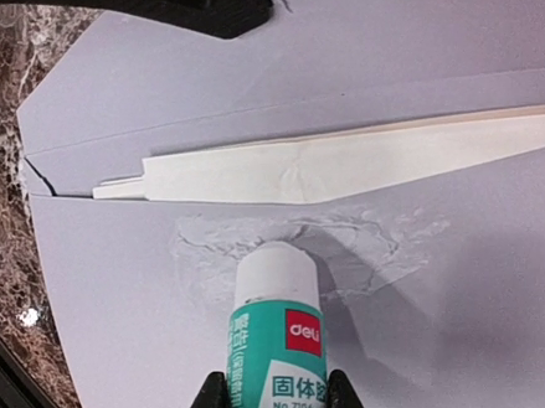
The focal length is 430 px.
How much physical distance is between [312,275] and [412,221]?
0.031 m

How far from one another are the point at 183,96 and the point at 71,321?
0.326 feet

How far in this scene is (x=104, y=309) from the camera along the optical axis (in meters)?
0.143

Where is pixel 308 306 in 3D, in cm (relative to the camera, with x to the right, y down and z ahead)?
(0.8, 2.4, 9.6)

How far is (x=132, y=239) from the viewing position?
134mm

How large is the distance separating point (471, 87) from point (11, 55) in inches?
6.46

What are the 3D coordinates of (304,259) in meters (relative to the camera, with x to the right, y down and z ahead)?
(0.008, 0.014, 0.107)

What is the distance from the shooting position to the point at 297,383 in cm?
8.2

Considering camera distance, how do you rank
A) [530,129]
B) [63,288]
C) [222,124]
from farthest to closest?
[63,288] > [222,124] > [530,129]

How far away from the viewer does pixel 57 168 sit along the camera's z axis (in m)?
0.137

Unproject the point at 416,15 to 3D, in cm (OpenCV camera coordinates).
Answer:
(3.6, -4.7, 9.5)

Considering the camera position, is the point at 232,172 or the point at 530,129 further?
the point at 232,172

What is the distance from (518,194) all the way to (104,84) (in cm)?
12.5

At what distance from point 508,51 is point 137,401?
0.560 feet

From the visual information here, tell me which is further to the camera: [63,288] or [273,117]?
[63,288]

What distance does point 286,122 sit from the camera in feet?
0.368

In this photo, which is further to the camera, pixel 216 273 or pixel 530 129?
pixel 216 273

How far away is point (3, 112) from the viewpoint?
14.6cm

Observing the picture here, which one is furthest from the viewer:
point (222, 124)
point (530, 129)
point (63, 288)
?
point (63, 288)

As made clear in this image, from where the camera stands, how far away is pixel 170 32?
0.362ft

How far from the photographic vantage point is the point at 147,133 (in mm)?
123

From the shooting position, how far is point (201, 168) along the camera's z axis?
0.394 feet

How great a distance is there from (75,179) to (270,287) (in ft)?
0.269
